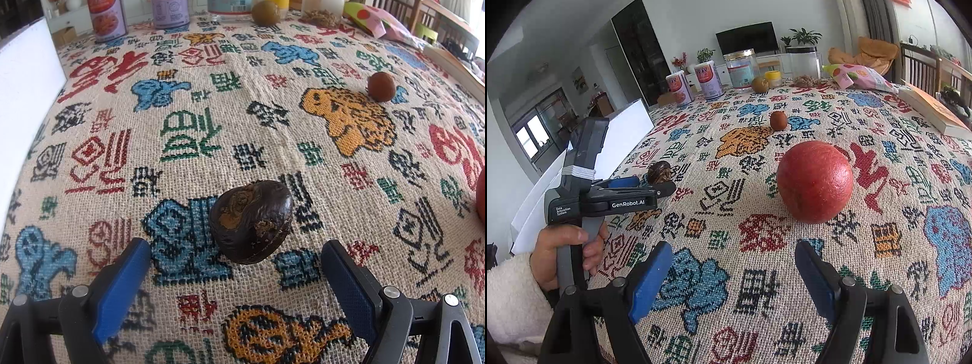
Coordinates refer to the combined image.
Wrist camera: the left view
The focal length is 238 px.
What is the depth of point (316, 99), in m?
0.200
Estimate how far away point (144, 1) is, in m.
1.897
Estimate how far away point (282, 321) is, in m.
0.095
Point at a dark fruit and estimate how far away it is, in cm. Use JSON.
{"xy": [251, 222], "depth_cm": 9.5}
